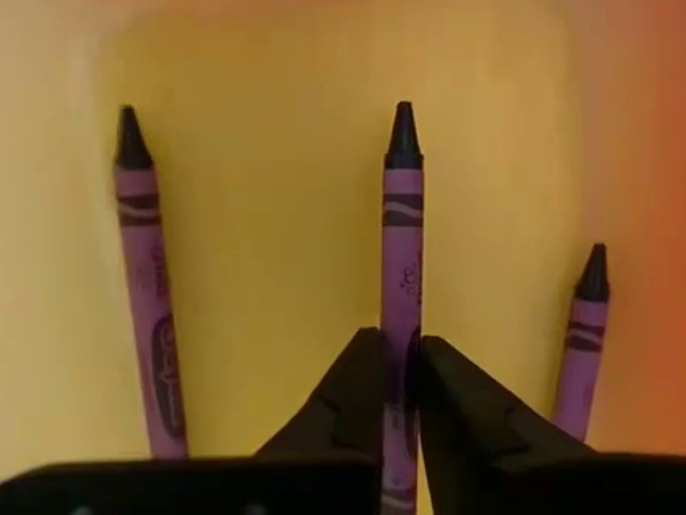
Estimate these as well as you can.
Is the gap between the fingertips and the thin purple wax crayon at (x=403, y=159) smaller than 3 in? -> Yep
